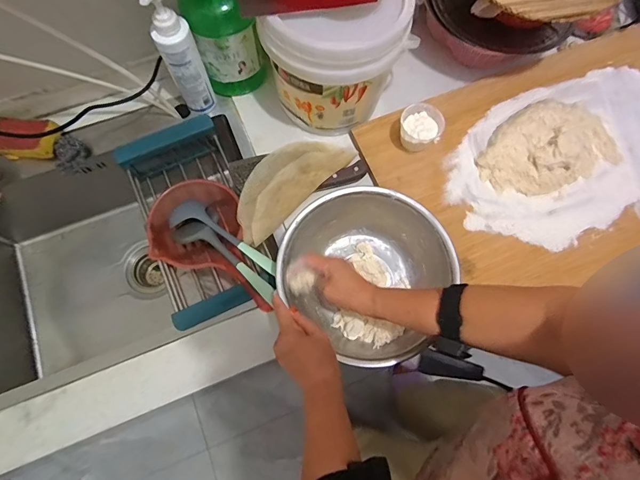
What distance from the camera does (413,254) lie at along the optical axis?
613 millimetres

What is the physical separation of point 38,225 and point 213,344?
0.583m

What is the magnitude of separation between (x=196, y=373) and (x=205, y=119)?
1.551ft

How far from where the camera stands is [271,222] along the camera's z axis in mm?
647

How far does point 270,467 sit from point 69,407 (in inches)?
35.58

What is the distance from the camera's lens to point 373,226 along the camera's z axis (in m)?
0.631

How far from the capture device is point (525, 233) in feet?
2.107

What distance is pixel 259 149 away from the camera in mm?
707

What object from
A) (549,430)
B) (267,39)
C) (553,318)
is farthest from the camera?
(267,39)

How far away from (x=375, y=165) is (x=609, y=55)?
1.939 ft

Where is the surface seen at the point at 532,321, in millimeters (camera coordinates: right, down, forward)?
(221, 85, 386)

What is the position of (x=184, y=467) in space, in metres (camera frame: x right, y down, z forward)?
(-0.475, 0.796, 1.297)

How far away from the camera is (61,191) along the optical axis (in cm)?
87.6

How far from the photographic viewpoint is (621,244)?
0.660m

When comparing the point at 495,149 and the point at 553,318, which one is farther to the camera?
the point at 495,149

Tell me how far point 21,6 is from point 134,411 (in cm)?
62.7

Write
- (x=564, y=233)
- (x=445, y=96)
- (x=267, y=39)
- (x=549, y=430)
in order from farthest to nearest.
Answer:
(x=445, y=96) → (x=564, y=233) → (x=267, y=39) → (x=549, y=430)

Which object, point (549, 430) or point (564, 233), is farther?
point (564, 233)

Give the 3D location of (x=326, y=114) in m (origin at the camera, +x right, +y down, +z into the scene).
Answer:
(0.011, -0.217, 0.642)

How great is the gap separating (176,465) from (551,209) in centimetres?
138.2

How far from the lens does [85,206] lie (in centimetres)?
92.9

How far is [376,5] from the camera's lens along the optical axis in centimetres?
51.3

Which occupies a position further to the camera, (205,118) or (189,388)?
(205,118)
